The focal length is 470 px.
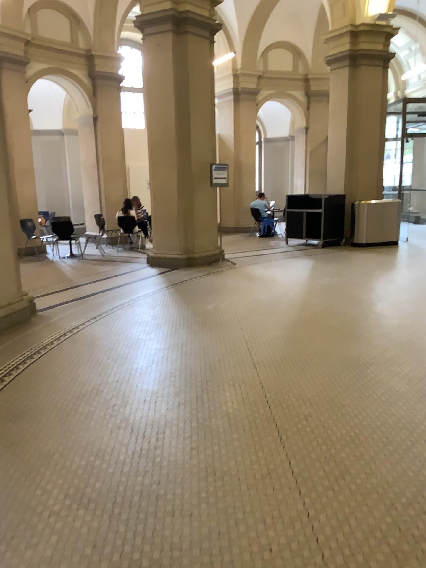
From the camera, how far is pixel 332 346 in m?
4.22

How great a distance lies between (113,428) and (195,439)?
524 mm

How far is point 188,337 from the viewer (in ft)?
15.0

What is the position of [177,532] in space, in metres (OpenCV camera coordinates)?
(-0.15, 1.06, 2.00)

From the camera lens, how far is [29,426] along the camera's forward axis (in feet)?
9.58

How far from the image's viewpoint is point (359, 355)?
400 centimetres

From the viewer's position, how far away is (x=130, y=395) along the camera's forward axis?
131 inches

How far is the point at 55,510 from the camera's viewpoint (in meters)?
2.15

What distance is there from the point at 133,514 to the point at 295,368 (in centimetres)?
193

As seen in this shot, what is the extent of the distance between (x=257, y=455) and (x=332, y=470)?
0.40m

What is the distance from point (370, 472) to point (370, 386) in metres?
1.08

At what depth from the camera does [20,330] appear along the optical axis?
4863 millimetres

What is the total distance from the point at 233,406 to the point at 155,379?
0.74 m

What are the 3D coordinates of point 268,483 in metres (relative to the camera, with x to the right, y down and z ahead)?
(0.27, 0.98, 2.31)

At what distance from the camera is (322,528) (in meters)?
2.00

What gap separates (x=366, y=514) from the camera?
81.7 inches

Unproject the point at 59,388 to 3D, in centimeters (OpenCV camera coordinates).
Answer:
(-112, 77, 346)
